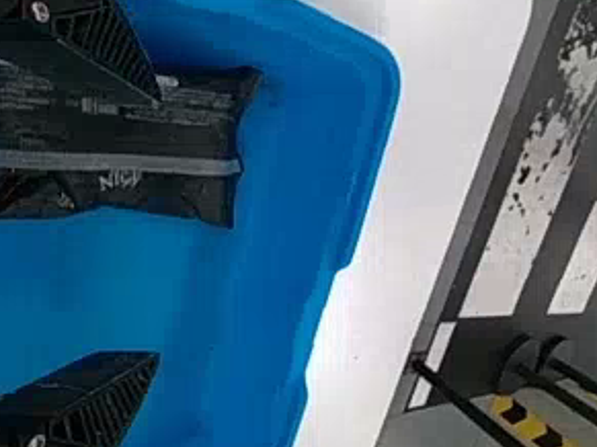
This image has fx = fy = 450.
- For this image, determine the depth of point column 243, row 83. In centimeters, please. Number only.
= 23.7
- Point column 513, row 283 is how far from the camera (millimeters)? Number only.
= 1941
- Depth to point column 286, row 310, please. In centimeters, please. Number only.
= 27.1
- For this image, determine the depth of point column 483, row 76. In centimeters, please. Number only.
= 35.9
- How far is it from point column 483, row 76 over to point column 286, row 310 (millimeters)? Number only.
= 253
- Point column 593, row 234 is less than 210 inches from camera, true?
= Yes.
